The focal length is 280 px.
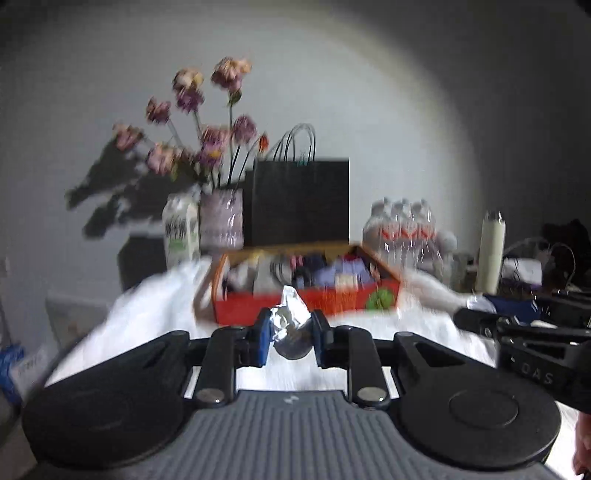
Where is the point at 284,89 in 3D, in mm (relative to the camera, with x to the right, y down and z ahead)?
(-26, -481, 747)

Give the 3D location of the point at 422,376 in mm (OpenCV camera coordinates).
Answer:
(35, 35, 62)

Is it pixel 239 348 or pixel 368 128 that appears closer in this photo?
pixel 239 348

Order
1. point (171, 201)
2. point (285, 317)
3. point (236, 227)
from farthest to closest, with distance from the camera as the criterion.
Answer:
point (236, 227), point (171, 201), point (285, 317)

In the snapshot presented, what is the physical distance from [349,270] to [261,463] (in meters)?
0.515

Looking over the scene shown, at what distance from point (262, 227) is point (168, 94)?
21.82 inches

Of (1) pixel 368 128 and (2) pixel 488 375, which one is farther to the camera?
(1) pixel 368 128

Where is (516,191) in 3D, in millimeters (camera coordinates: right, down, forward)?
(883, -222, 811)

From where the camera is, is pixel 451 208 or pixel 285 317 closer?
pixel 285 317

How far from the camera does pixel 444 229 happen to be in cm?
83.6

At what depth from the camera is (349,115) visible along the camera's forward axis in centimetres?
76.6

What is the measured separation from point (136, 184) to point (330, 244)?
0.656 metres

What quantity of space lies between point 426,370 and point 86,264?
1.141 meters

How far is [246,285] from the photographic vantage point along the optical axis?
1.753 feet

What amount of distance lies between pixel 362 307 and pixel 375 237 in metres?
0.404

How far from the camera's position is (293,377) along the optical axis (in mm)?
316

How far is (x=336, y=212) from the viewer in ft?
2.319

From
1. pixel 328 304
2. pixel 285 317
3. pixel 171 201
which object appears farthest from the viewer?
pixel 171 201

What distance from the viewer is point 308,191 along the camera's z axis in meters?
0.710

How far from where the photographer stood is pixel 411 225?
796 mm

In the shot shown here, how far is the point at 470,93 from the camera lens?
0.742 metres

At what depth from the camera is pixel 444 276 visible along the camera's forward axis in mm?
558

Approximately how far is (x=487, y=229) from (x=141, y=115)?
108.8 centimetres
